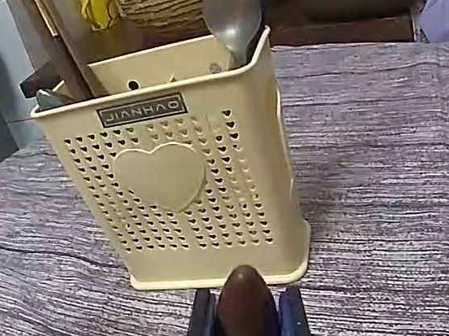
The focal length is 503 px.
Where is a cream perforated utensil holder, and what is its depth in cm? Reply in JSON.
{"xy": [189, 171], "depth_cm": 28.8}
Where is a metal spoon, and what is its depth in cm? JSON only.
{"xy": [234, 12], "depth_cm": 28.9}
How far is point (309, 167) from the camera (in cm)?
44.0
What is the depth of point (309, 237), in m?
0.359
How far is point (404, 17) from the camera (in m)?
0.726
